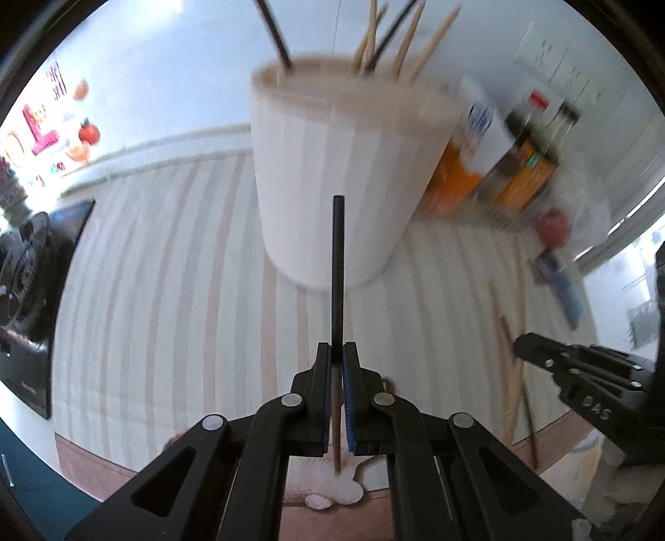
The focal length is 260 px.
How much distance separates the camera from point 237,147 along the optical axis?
0.34 m

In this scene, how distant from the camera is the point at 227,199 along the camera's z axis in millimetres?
309

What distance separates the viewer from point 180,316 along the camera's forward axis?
23.7 centimetres

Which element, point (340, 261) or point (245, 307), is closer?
point (340, 261)

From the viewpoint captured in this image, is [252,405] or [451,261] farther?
[451,261]

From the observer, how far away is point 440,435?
0.203 ft

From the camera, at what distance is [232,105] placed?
0.936 feet

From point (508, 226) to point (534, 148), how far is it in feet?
0.52

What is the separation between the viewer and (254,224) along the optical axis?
29.2 cm

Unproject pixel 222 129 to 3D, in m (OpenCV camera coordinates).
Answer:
(-0.172, -0.234, 0.318)

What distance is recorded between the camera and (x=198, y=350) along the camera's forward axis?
0.23 m

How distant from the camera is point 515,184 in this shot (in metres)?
0.27

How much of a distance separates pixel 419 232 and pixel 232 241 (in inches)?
9.57

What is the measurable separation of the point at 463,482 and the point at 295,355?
8.31 inches

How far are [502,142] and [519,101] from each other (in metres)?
0.21

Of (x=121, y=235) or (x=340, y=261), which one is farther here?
(x=121, y=235)

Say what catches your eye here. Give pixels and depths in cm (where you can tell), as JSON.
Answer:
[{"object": "white utensil cup", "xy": [333, 175]}, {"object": "black chopstick", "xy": [337, 266], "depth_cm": 11.3}]

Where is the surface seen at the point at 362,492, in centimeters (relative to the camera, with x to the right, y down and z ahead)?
(2.7, 20.5, 18.4)
